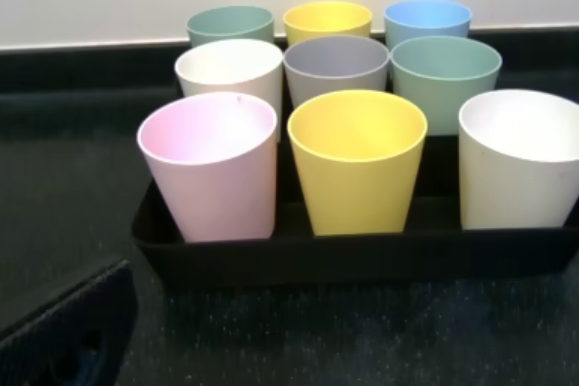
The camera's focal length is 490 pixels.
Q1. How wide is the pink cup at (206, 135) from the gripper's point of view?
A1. 6.5 centimetres

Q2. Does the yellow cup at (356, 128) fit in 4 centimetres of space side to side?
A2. No

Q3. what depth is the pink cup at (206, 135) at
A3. 29.7 centimetres

